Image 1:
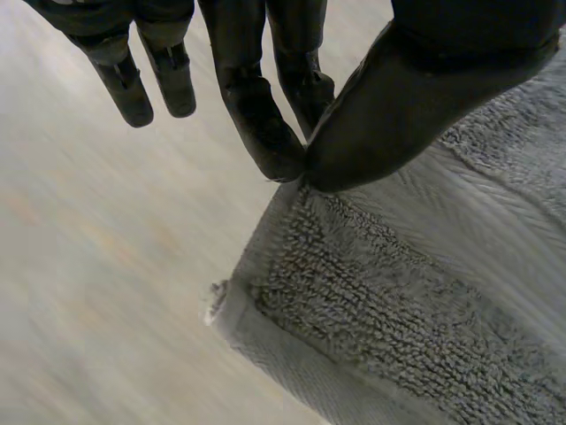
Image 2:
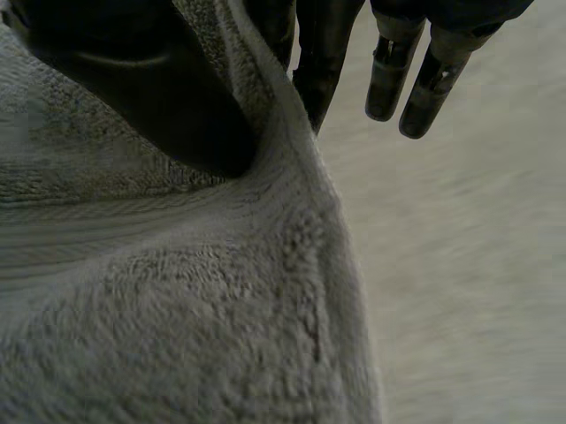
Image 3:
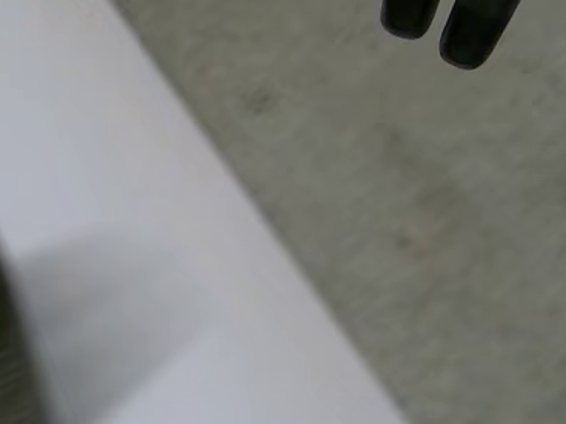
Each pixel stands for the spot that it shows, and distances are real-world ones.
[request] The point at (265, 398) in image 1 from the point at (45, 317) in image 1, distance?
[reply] 32.4 cm
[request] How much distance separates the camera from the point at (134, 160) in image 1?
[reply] 53.0 cm, roughly.
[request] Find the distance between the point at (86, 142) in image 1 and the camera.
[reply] It's about 52.5 cm away.
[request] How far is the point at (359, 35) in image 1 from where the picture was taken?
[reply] 64.8 cm.
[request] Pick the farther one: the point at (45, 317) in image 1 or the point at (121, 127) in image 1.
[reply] The point at (121, 127) in image 1 is the farther one.
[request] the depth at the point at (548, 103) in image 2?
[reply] Roughly 45.4 cm from the viewpoint.
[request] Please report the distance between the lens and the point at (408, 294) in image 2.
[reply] Depth: 52.4 cm.
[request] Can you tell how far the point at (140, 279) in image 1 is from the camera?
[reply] About 49.5 cm.
